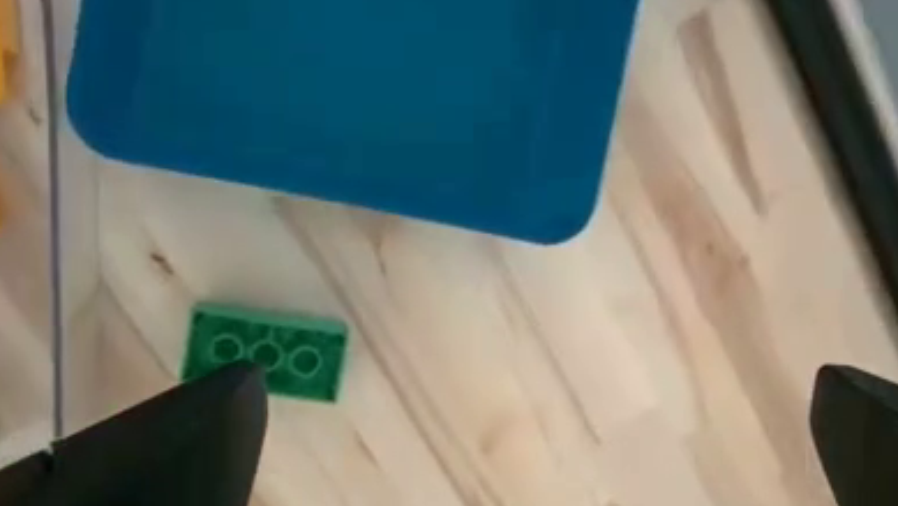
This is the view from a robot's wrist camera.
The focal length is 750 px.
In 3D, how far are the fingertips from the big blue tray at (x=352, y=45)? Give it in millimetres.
250 mm.
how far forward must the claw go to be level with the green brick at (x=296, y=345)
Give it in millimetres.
187 mm.
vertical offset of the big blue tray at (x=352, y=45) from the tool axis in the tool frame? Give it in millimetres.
Up 32 mm.
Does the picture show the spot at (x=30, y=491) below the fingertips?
Yes.
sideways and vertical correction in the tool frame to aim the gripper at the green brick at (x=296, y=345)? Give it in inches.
Left 3.4 in and down 3.4 in.
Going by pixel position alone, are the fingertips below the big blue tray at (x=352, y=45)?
Yes.
